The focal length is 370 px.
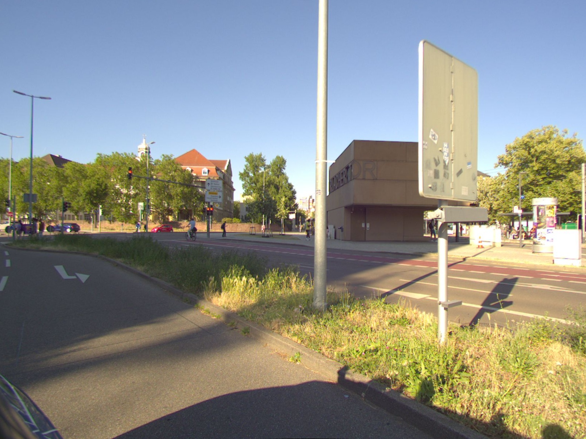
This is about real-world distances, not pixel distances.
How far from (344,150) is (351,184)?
428 cm

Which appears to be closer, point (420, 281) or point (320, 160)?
point (320, 160)

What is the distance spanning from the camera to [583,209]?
3134cm

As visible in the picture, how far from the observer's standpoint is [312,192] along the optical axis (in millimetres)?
5649

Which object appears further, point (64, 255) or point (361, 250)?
point (361, 250)

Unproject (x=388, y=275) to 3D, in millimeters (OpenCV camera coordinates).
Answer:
(2958, 1673, 11101)

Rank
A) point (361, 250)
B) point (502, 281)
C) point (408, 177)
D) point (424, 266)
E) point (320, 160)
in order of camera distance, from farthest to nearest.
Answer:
point (408, 177), point (361, 250), point (424, 266), point (502, 281), point (320, 160)

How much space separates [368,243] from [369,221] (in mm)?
2733

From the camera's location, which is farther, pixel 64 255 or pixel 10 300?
pixel 64 255

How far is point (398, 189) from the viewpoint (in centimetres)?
2699

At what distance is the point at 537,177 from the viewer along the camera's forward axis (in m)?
65.6

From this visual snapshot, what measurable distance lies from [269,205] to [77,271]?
98.2 feet

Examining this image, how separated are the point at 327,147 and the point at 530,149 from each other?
73.9 meters

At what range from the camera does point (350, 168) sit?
1103 inches

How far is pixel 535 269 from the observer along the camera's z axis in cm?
1202

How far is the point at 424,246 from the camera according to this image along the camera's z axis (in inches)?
1018

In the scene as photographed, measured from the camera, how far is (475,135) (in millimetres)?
4218

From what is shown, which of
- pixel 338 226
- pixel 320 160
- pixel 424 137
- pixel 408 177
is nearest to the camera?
pixel 424 137

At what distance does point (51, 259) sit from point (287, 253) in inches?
421

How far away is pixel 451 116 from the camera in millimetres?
3946

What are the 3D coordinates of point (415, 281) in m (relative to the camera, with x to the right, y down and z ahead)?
(3.39, 1.66, 9.89)

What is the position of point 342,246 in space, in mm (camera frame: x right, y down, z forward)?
(3612, 1868, 25970)

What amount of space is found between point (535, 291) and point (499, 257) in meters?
9.83
